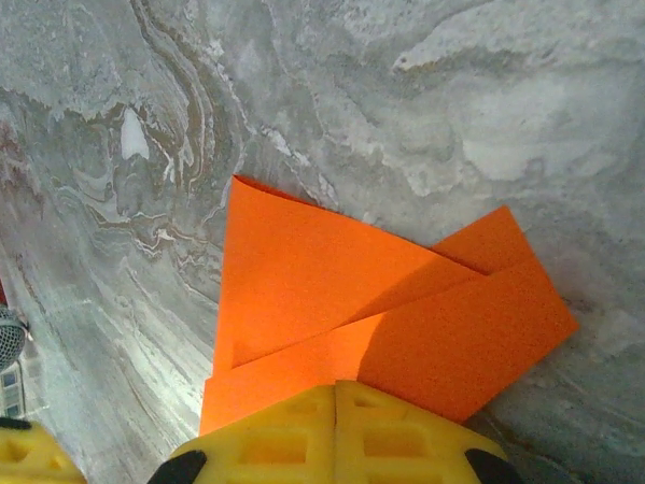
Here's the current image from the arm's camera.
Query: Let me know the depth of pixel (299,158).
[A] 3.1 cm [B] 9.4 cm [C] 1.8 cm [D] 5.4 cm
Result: B
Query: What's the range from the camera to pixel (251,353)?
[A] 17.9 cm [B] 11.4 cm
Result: B
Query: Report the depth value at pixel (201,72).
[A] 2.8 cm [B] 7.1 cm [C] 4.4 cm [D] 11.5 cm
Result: D
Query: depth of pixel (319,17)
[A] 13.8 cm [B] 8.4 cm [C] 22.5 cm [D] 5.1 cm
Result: B
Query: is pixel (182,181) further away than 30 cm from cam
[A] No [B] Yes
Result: A
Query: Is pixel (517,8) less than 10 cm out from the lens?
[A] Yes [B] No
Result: A
